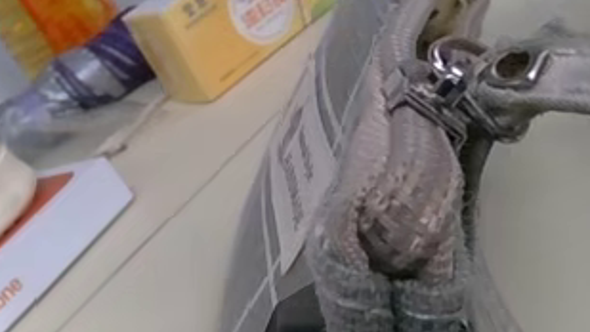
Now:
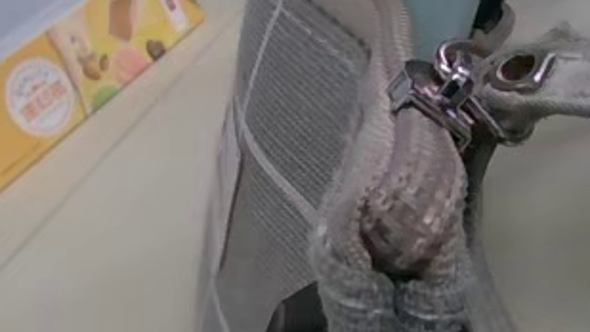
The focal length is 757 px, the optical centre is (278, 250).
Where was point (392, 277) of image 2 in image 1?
on the gripper
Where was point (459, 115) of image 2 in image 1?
on the gripper
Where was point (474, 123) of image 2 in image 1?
on the gripper
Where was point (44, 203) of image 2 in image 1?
[261, 110]
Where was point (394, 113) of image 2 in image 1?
on the gripper
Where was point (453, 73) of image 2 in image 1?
on the gripper
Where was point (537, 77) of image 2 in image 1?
on the gripper
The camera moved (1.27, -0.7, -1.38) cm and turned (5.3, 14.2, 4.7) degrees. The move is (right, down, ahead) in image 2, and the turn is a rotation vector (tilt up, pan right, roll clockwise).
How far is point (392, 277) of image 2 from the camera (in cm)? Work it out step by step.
Match in image 1: it moves with the camera, so can't triangulate
Depth ≈ 6.2 cm
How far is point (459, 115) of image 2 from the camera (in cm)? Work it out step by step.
Match in image 1: it moves with the camera, so can't triangulate
Depth ≈ 7.1 cm
